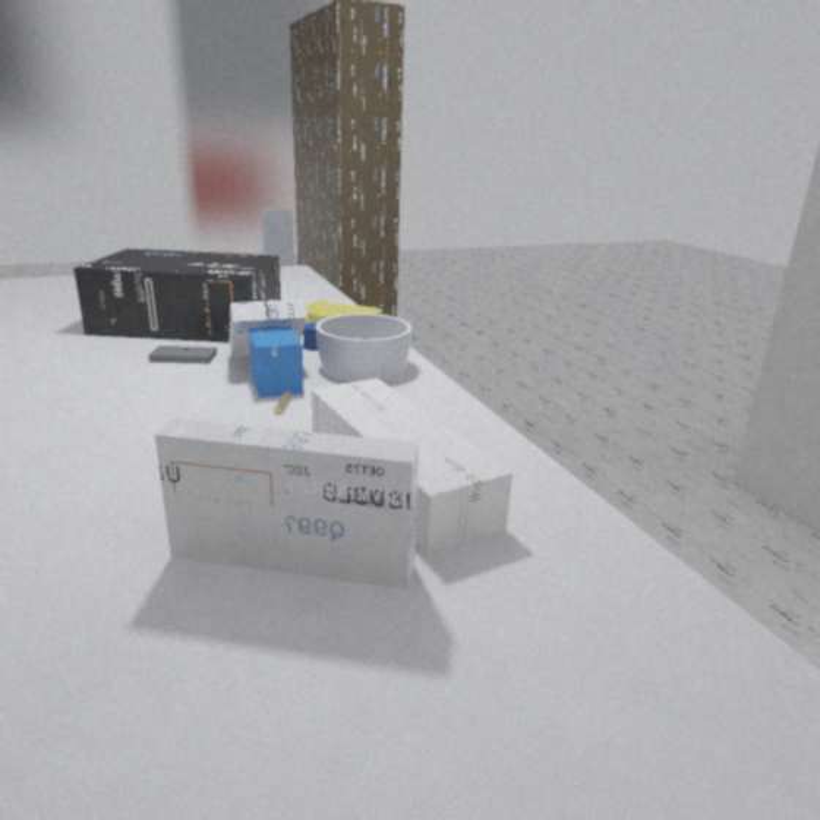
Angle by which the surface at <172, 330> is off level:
90 degrees
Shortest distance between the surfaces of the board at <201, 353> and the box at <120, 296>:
1.6 inches
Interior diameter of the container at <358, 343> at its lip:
3.6 inches
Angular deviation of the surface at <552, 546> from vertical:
90 degrees
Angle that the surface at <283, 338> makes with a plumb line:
89 degrees
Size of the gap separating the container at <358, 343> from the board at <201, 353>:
4.6 inches
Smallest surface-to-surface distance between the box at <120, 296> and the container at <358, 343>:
3.9 inches
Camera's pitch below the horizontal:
23 degrees
